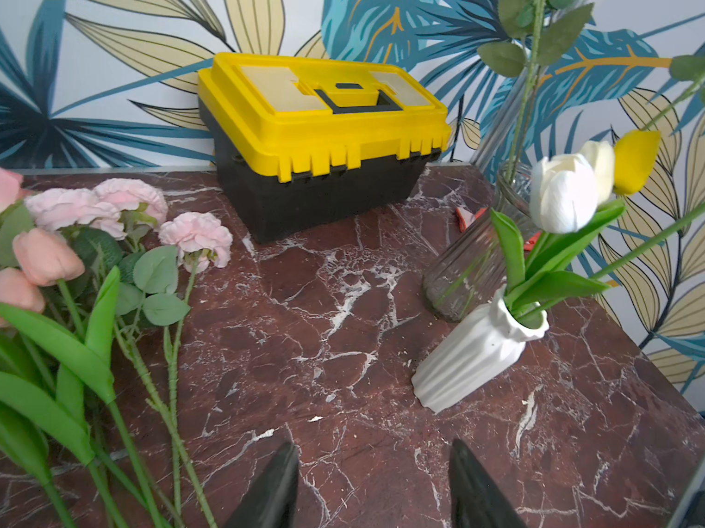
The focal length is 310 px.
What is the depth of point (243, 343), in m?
0.37
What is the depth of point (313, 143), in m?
0.36
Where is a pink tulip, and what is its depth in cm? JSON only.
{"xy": [50, 262], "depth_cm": 25.5}
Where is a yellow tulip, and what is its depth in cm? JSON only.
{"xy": [636, 149], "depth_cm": 22.6}
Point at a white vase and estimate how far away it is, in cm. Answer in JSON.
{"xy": [482, 347], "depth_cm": 29.2}
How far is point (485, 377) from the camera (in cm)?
31.4
